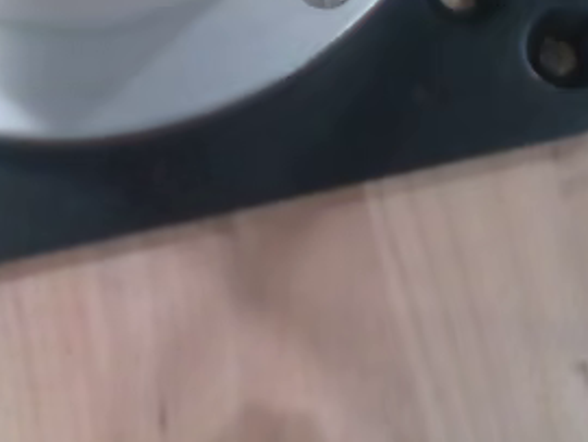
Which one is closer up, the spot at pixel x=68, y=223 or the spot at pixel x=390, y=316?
The closer one is the spot at pixel x=68, y=223.
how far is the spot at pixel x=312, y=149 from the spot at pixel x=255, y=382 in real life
approx 3.9 centimeters
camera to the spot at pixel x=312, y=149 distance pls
Maybe 17.0 centimeters.
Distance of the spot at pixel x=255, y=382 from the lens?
Close to 19.1 centimeters.
